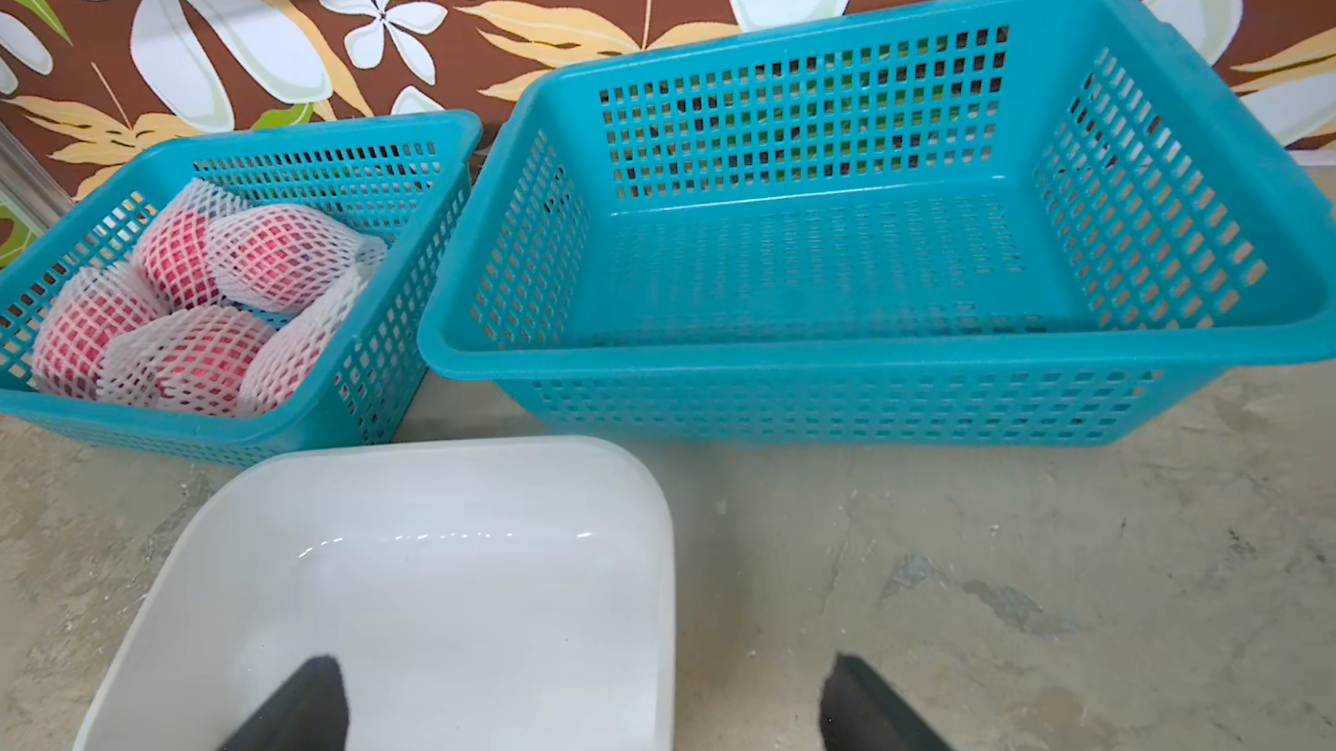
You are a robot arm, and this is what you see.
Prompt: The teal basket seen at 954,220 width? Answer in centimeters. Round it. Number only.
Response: 24

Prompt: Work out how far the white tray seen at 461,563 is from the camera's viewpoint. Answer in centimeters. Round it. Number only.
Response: 33

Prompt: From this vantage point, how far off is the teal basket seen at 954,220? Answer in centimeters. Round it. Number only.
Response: 40

